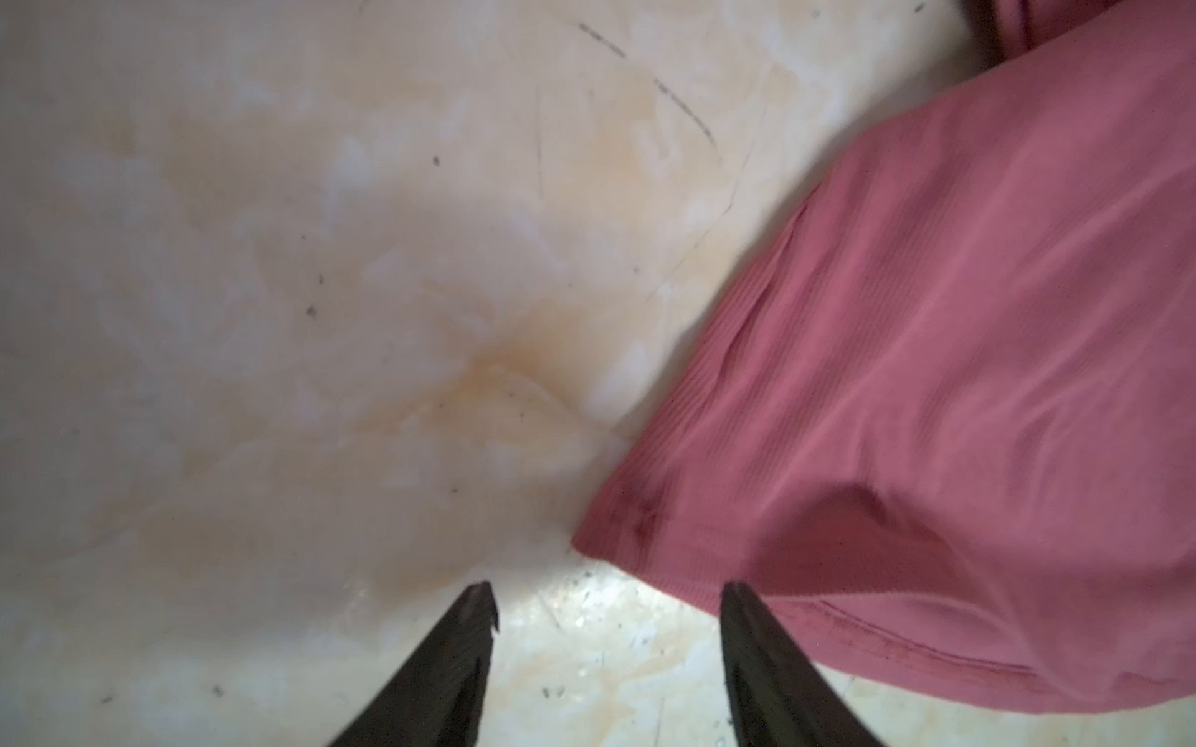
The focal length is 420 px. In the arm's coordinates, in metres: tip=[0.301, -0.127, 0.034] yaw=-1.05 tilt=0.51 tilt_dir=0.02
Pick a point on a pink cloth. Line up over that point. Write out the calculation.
Pink cloth: pixel (915, 449)
Where the gripper would land: (578, 558)
Gap right in the image: about 0.111 m
Gap up in the image: about 0.024 m
Image right, in the arm's axes = (cos(yaw), sin(yaw)) = (cos(-1.05), sin(-1.05)) = (0.498, -0.867)
Image up, in the arm's axes = (-sin(yaw), cos(yaw)) = (0.867, 0.498)
Move = gap right * image right + gap up * image up = 0.111 * (0.498, -0.867) + 0.024 * (0.867, 0.498) = (0.076, -0.084) m
Goal = tip + move = (0.301, -0.127) + (0.076, -0.084) = (0.377, -0.211) m
Length of the move = sqrt(0.076^2 + (-0.084)^2) = 0.113 m
Already lined up (within 0.02 m)? 0.113 >= 0.02, so no
